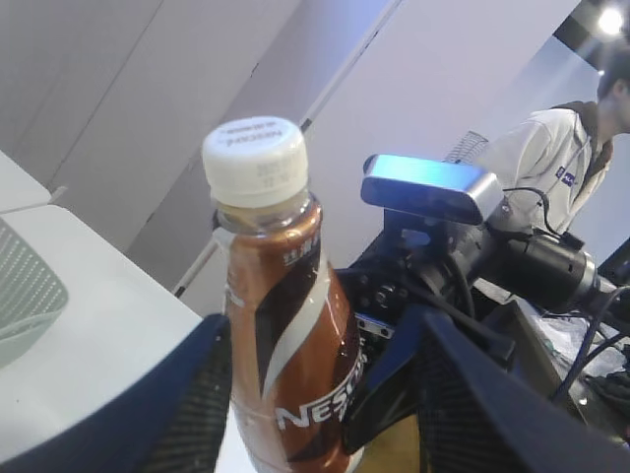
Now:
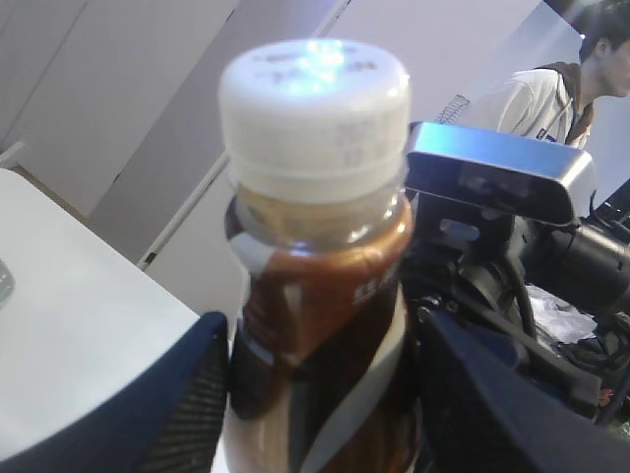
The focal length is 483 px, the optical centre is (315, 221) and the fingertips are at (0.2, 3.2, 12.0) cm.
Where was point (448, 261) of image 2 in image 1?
[399, 258]
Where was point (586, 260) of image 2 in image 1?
[540, 263]
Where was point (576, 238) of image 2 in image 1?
[530, 246]
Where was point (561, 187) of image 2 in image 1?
[469, 197]
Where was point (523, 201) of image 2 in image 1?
[446, 209]
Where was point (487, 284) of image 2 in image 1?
[433, 276]
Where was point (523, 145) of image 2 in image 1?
[442, 167]
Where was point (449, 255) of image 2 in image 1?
[401, 254]
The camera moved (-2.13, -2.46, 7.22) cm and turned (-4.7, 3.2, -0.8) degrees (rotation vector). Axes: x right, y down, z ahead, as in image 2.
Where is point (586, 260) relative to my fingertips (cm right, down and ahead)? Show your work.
In image 1: (540, 263)
Lens distortion: small
Corrected for the turn = (540, 263) rotated by (4.7, -3.2, 0.8) degrees = (507, 226)
Shift in x = 507 − 586 = -79 px
Pixels from centre = 507 − 315 = 192 px
Depth = (focal length × move right − pixels from centre × move ahead) ÷ shift = (483 × (-2.13) − 192 × 7.22) ÷ (-79) = (-1028.79 − 1386.24) ÷ (-79) = -2415.03 ÷ (-79) = 30.6 cm
Right of the camera ≈ 16.9 cm
Down from the camera ≈ 2.5 cm
Offset = (right, down, depth) − fingertips = (16.9, 2.5, 30.6) − (0.2, 3.2, 12.0) = (16.7, -0.7, 18.6) cm
Is that point where the fingertips would close? no
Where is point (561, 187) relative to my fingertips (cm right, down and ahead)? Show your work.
In image 1: (469, 197)
Lens distortion: small
Corrected for the turn = (469, 197) rotated by (4.7, -3.2, 0.8) degrees = (441, 160)
Shift in x = 441 − 561 = -120 px
Pixels from centre = 441 − 315 = 126 px
Depth = (focal length × move right − pixels from centre × move ahead) ÷ shift = (483 × (-2.13) − 126 × 7.22) ÷ (-120) = (-1028.79 − 909.72) ÷ (-120) = -1938.51 ÷ (-120) = 16.2 cm
Right of the camera = (x − centre x) × depth ÷ focal length = (561 − 315) × 16.2 ÷ 483 = 8.3 cm
Down from the camera = (y − centre y) × depth ÷ focal length = (187 − 221) × 16.2 ÷ 483 = -1.1 cm
Offset = (right, down, depth) − fingertips = (8.3, -1.1, 16.2) − (0.2, 3.2, 12.0) = (8.1, -4.3, 4.2) cm
Is that point where the fingertips would close? no
